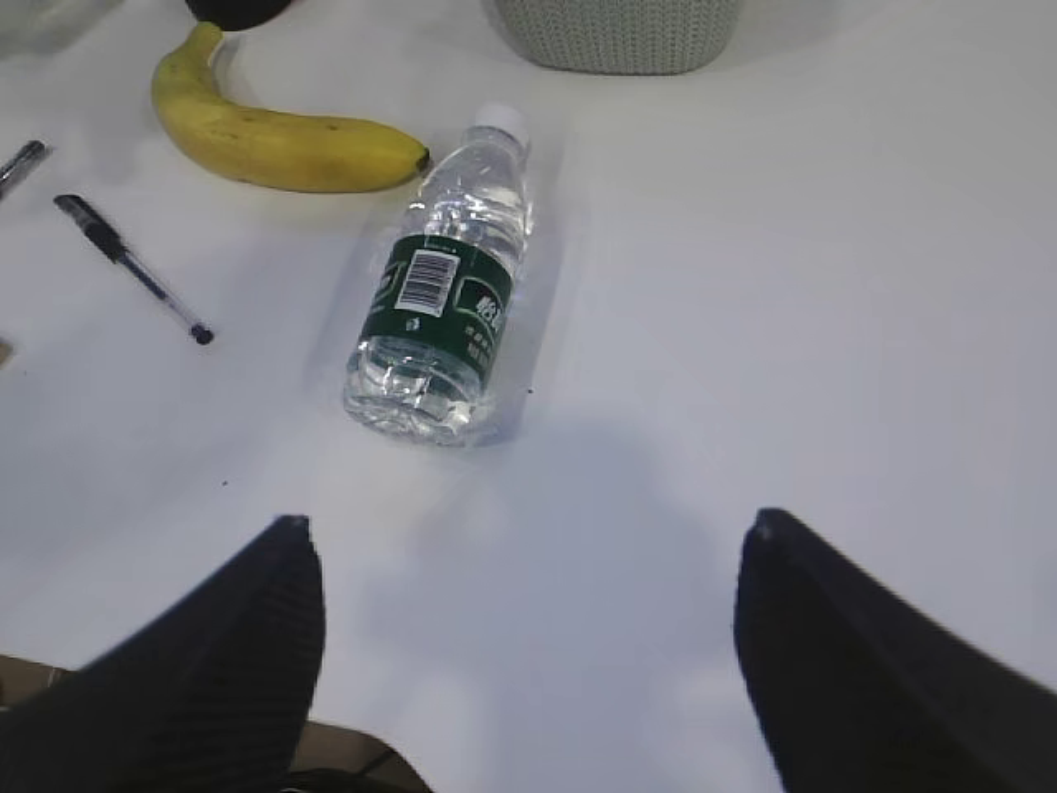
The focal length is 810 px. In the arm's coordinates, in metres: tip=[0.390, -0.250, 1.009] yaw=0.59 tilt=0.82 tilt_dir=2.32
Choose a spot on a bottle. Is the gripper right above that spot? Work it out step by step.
Bottle: at (443, 289)
Going straight down, the gripper lands at: (608, 631)
Gap right in the image ≈ -0.063 m
Gap up in the image ≈ 0.141 m
Image right, in the arm's axes = (cos(yaw), sin(yaw)) = (cos(0.59), sin(0.59)) = (0.831, 0.556)
Image up, in the arm's axes = (-sin(yaw), cos(yaw)) = (-0.556, 0.831)
Move = gap right * image right + gap up * image up = -0.063 * (0.831, 0.556) + 0.141 * (-0.556, 0.831) = (-0.131, 0.082) m
Target = tip + move = (0.390, -0.250) + (-0.131, 0.082) = (0.259, -0.168) m
Length of the move = sqrt((-0.131)^2 + 0.082^2) = 0.155 m
Lined up (within 0.02 m)? 0.155 >= 0.02, so no
